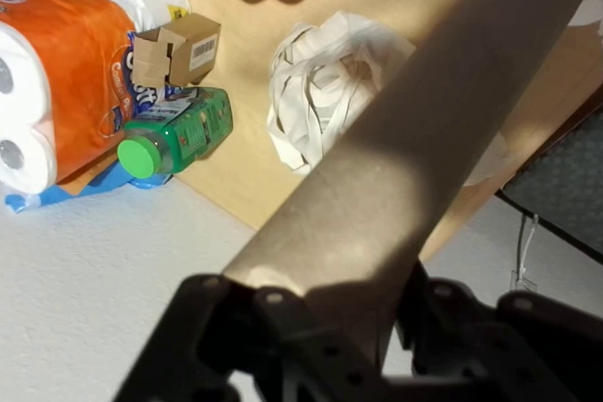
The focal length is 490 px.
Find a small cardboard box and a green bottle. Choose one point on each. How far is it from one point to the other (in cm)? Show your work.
Small cardboard box: at (193, 49), depth: about 68.6 cm
Green bottle: at (191, 131), depth: about 69.9 cm
Offset across the image: about 11.4 cm
Depth offset = 69.9 - 68.6 = 1.3 cm
Straight-line distance = sqrt(offset across the image^2 + depth offset^2) = sqrt(11.4^2 + 1.3^2) = 11.5 cm
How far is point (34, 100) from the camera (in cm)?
53.2
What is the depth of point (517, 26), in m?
0.178
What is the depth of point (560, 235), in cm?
142.6
